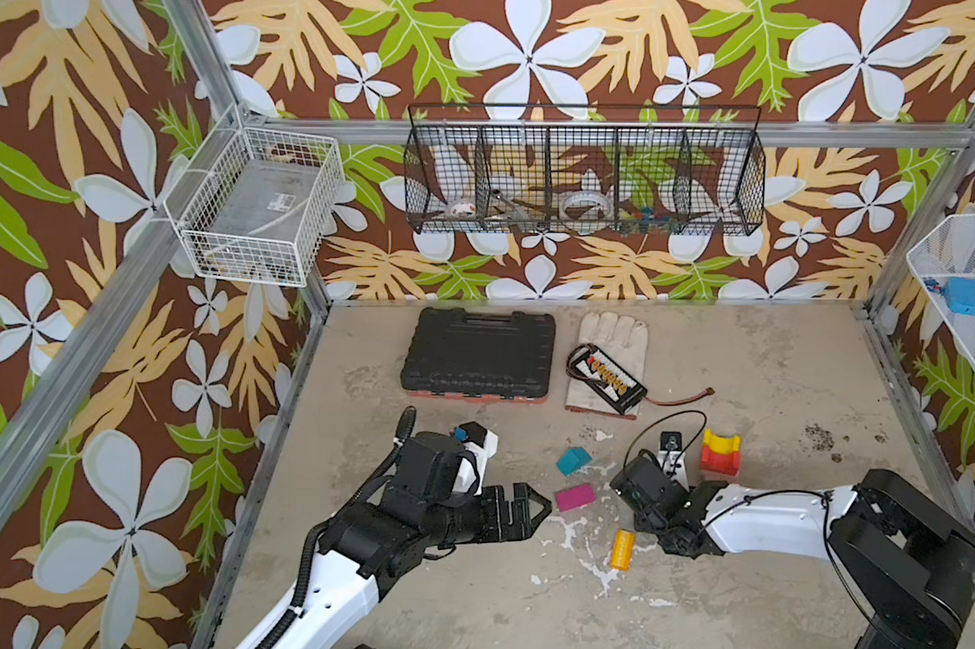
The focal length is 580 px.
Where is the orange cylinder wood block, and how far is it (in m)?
(620, 553), 0.881 m
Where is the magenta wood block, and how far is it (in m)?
(581, 496), 0.962 m
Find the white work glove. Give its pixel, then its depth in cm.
(623, 339), 115.1 cm
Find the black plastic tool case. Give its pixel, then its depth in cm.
(450, 352), 109.4 cm
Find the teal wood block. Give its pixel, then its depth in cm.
(569, 462), 97.7 cm
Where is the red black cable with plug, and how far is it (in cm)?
(710, 390), 108.4 cm
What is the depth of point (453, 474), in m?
0.627
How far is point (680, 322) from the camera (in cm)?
120.7
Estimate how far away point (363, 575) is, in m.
0.518
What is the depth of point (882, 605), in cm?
48.9
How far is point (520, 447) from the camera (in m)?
1.019
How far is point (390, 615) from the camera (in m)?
0.840
